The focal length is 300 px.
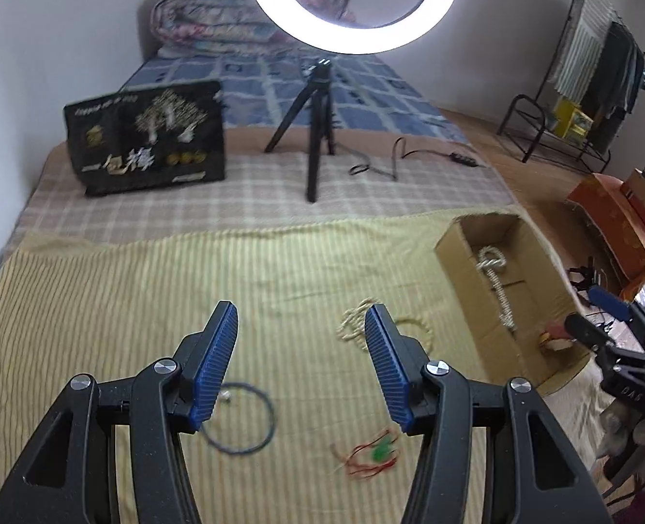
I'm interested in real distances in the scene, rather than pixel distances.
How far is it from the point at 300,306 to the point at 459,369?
19.9 cm

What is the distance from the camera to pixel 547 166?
163.1 cm

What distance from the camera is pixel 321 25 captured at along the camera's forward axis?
0.271 meters

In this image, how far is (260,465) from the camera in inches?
8.49

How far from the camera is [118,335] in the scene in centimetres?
24.7

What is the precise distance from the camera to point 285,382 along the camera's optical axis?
0.267m

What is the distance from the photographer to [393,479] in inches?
8.86

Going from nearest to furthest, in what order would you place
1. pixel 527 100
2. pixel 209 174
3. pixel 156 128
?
pixel 156 128, pixel 209 174, pixel 527 100

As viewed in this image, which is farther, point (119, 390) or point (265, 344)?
point (265, 344)

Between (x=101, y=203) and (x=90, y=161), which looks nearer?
(x=90, y=161)

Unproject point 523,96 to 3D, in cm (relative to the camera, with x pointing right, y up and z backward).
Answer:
(133.2, 101.3, -137.4)

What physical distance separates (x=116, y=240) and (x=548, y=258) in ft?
2.001

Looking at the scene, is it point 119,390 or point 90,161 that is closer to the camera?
point 119,390

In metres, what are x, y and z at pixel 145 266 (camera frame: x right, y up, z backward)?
(-0.202, -0.009, -0.300)

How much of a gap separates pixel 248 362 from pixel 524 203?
146.7 cm

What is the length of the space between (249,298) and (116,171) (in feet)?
0.864

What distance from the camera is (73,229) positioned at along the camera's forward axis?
0.987 ft

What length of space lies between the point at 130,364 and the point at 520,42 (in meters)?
2.461

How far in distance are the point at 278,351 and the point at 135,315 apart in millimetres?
155

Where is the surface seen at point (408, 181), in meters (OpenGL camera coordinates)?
(0.155, 0.140, -0.503)

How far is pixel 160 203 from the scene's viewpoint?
1.190 feet

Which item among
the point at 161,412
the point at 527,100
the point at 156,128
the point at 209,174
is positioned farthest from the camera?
the point at 527,100

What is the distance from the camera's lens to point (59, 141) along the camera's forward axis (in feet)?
1.228
